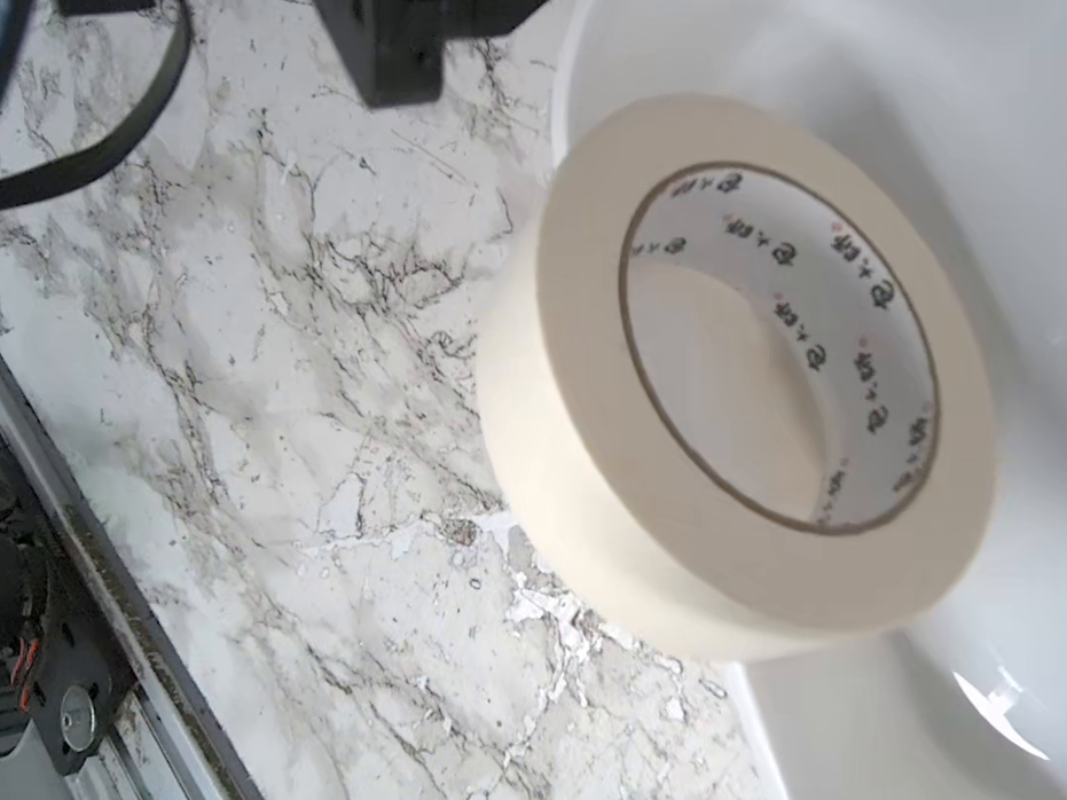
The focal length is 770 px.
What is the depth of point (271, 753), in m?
0.334
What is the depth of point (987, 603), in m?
0.199
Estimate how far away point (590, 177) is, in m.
0.140
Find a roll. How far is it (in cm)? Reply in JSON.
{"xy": [726, 259], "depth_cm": 16.7}
